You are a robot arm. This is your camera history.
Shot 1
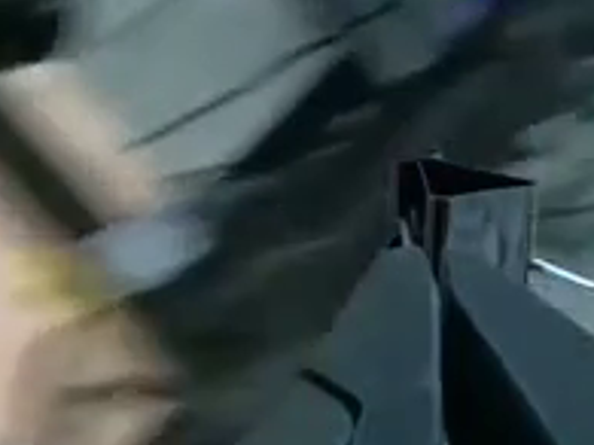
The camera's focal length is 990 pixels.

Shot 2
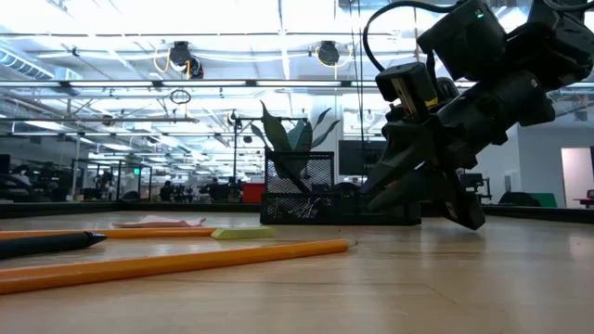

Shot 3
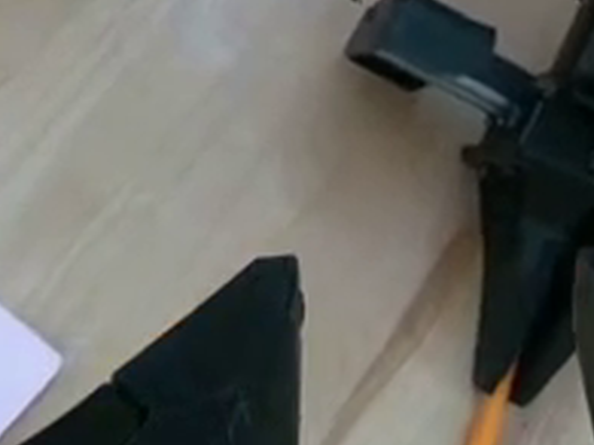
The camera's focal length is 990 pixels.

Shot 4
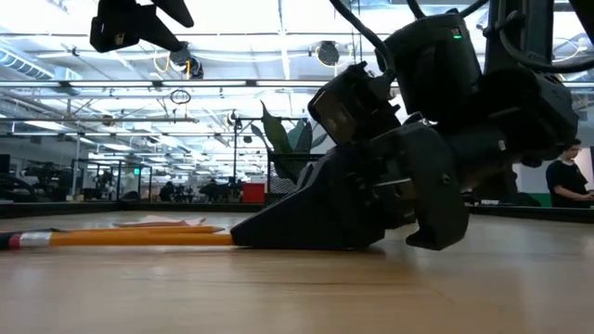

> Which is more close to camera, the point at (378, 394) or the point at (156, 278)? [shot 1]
point at (378, 394)
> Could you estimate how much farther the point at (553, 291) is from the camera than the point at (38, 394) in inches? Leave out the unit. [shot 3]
1.8
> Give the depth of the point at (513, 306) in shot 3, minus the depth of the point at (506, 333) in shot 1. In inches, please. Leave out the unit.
9.1
